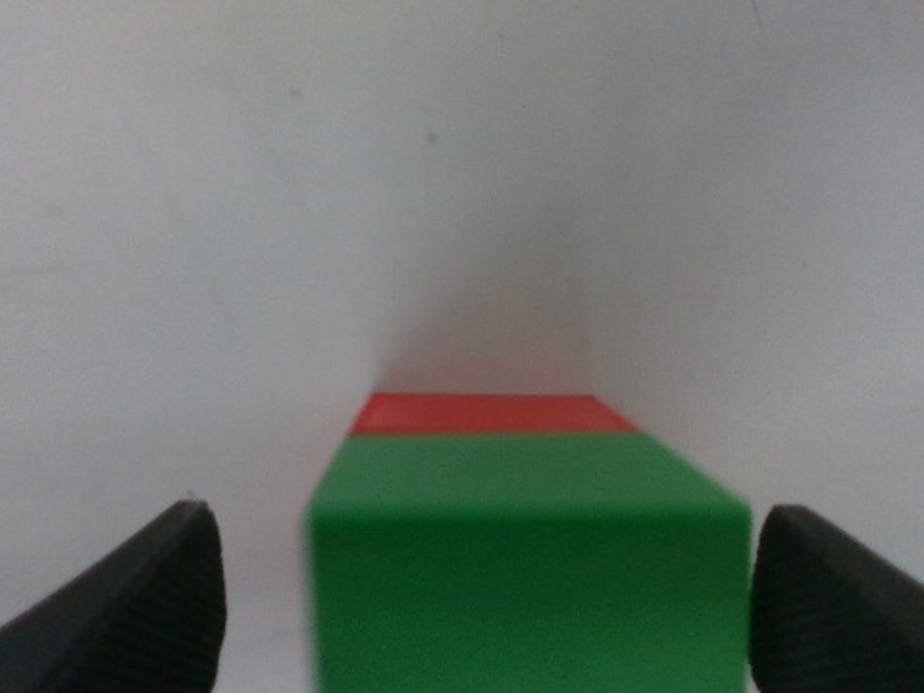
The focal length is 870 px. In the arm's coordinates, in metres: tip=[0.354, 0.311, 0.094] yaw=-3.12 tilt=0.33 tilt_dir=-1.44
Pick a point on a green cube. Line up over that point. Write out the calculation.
Green cube: at (530, 576)
Going straight down, the gripper lands at: (482, 576)
Gap right in the picture ~ 0.006 m
Gap up in the picture ~ 0.002 m
Picture right, in the arm's axes = (cos(yaw), sin(yaw)) = (cos(-3.12), sin(-3.12)) = (-1.000, -0.022)
Picture up, in the arm's axes = (-sin(yaw), cos(yaw)) = (0.022, -1.000)
Move = gap right * picture right + gap up * picture up = 0.006 * (-1.000, -0.022) + 0.002 * (0.022, -1.000) = (-0.006, -0.002) m
Target = tip + move = (0.354, 0.311) + (-0.006, -0.002) = (0.348, 0.309) m
Length of the move = sqrt((-0.006)**2 + (-0.002)**2) = 0.006 m
Already lined up (within 0.02 m)? 0.006 < 0.02, so yes
